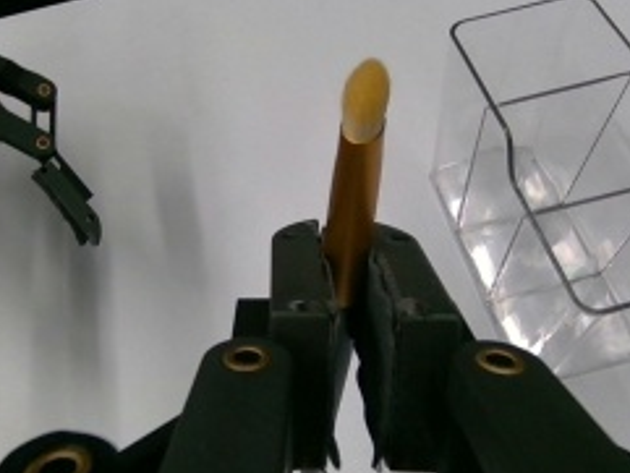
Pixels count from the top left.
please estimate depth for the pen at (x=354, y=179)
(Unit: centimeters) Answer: Approx. 8.6 cm
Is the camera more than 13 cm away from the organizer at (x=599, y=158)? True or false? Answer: True
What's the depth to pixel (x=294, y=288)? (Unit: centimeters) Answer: Approx. 8.3 cm
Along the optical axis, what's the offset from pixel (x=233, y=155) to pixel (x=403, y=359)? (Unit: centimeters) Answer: Approx. -26.6 cm
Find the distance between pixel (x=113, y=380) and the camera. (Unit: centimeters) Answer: Approx. 27.9 cm
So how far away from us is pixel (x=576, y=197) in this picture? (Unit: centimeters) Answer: Approx. 27.5 cm
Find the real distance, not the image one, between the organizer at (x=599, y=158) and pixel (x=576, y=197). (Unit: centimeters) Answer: Approx. 2.6 cm
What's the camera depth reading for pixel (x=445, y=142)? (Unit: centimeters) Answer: Approx. 28.4 cm
